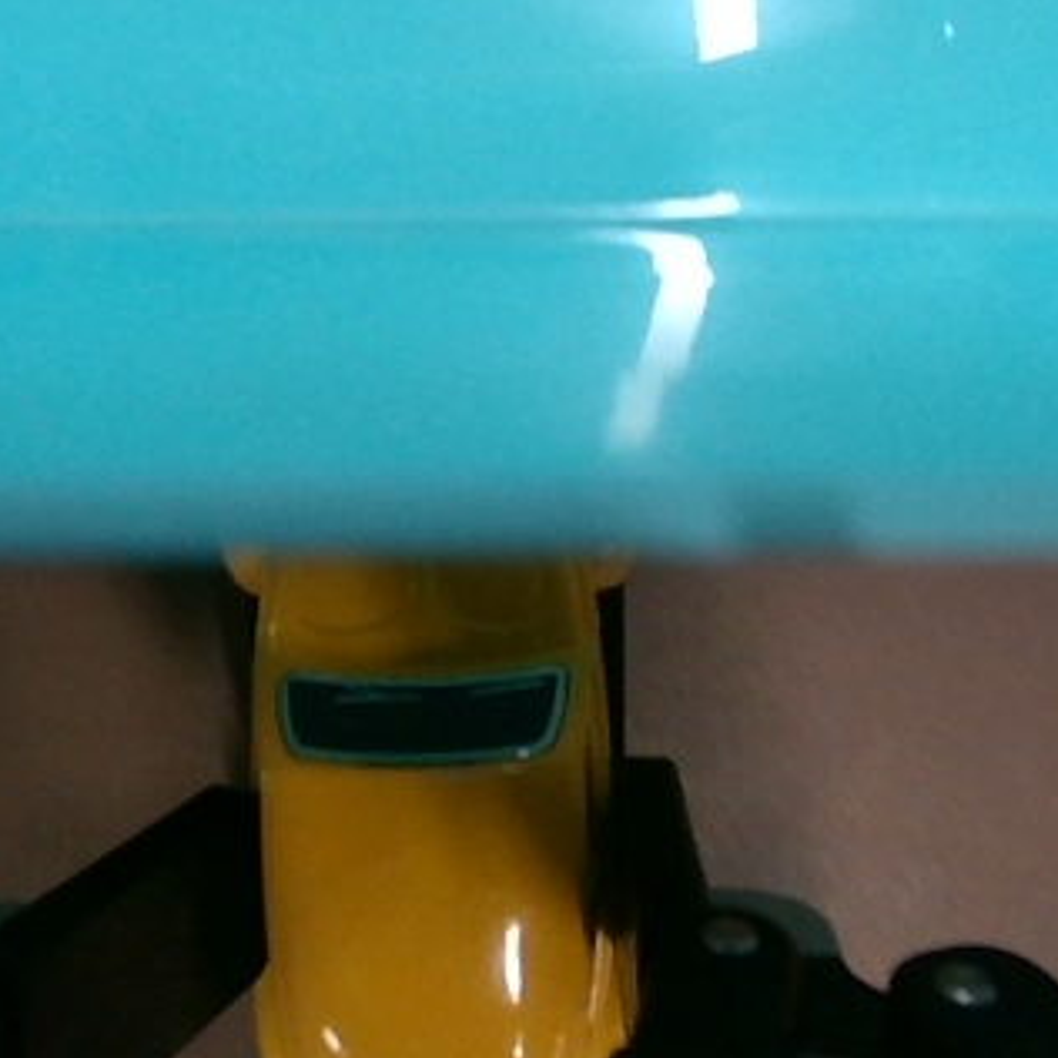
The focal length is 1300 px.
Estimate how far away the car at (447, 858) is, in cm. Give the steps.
Real span ≈ 3.6 cm
Edges: (263, 865), (614, 852)
Span in pixels = sqrt((614 - 263)^2 + (865 - 852)^2) = 351 px
Distance from the camera = focal length * real span / span in pixels = 1300 * 3.6 / 351 = 13.3 cm
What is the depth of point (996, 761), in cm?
17.9
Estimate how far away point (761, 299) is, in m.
0.154
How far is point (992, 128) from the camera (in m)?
0.160
